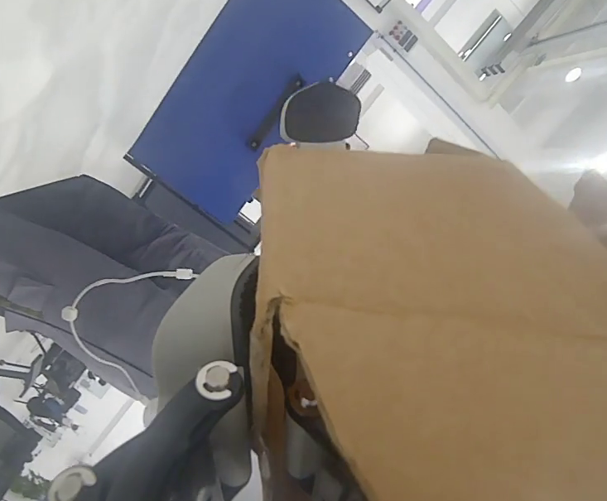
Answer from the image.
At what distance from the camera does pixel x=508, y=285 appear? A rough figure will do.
0.10 metres, roughly.
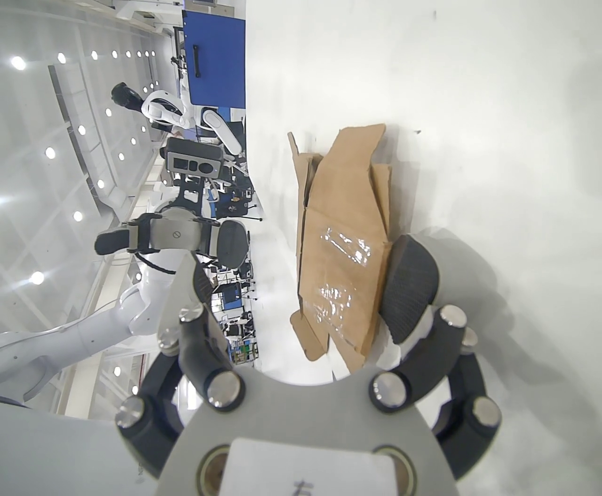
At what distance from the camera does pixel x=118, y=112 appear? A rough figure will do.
4.90 metres, roughly.
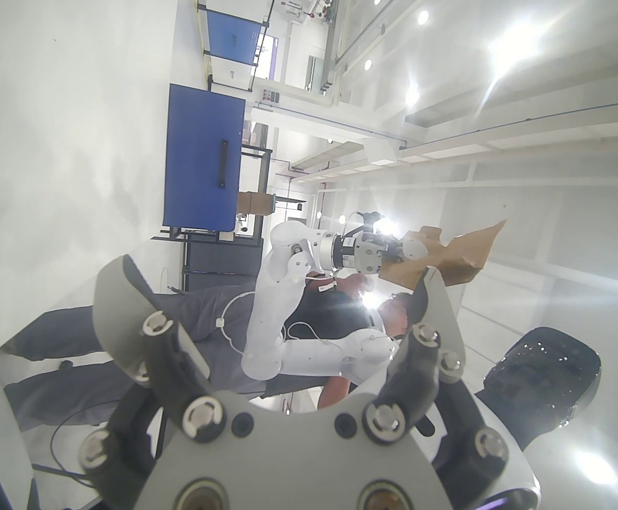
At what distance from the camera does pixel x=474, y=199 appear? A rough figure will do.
4.76 metres, roughly.
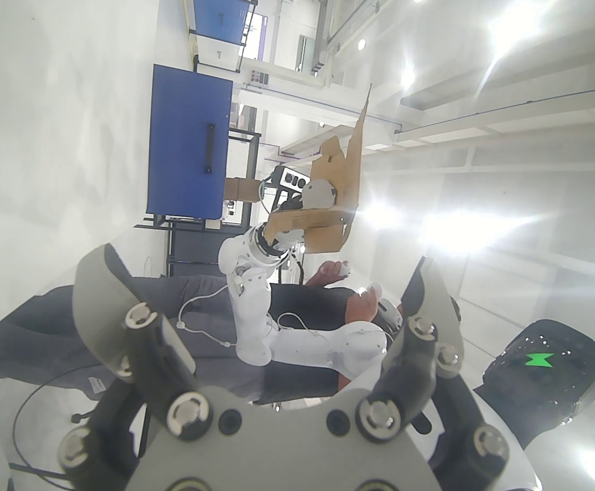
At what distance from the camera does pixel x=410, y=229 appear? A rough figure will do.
5.58 metres, roughly.
